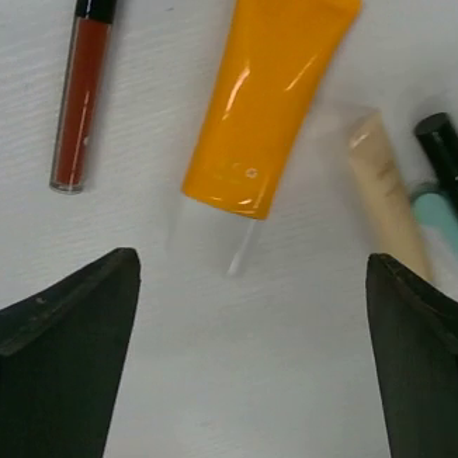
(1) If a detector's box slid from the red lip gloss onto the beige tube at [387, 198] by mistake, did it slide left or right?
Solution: right
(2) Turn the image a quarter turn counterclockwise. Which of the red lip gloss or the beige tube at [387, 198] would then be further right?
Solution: the beige tube
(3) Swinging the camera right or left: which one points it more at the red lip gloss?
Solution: left
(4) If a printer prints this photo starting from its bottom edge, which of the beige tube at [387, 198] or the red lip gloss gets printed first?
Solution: the beige tube
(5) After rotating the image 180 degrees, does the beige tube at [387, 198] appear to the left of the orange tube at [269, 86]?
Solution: yes
